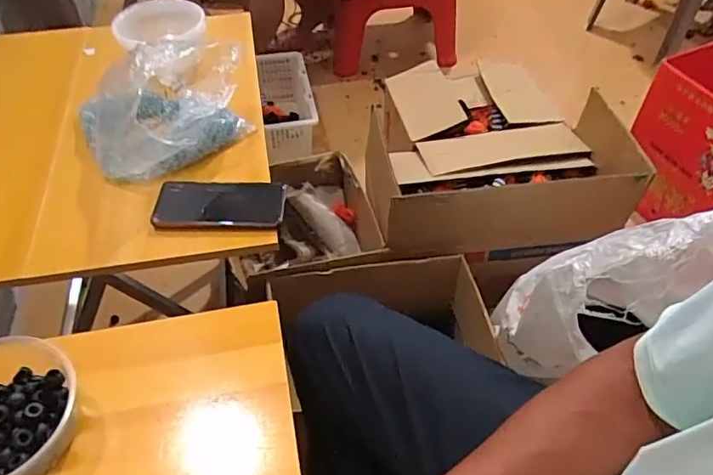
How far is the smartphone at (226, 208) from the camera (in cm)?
69.5
